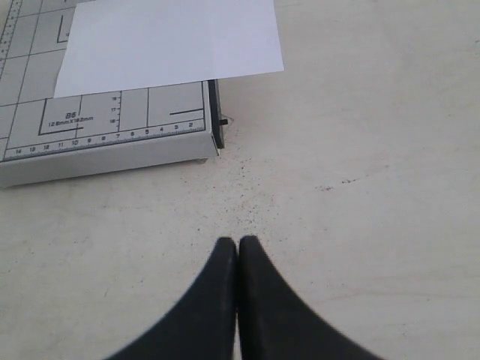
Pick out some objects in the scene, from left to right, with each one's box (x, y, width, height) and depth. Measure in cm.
gray paper cutter: [0, 0, 224, 187], 25.5 cm
white paper sheet: [54, 0, 230, 98], 29.1 cm

